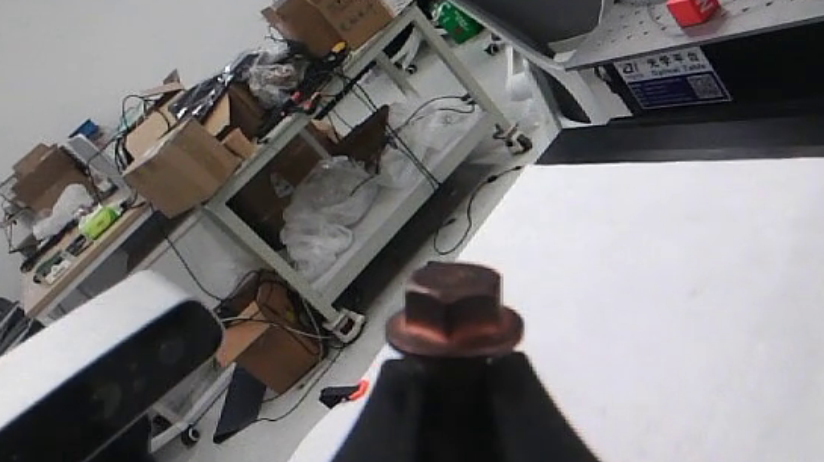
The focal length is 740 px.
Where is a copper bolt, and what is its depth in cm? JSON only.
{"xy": [454, 316], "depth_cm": 9.9}
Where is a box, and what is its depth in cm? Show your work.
Position in the image: (186, 168)
Endpoints: (154, 144), (211, 196)
Apparent size = sqrt((211 - 154)^2 + (196 - 144)^2) = 77 px
True size: about 19.7 cm
Depth = focal length * true size / apparent size = 740 * 19.7 / 77 = 189.3 cm
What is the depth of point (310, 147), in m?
2.447
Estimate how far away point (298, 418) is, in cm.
205.5
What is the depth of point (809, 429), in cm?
40.3
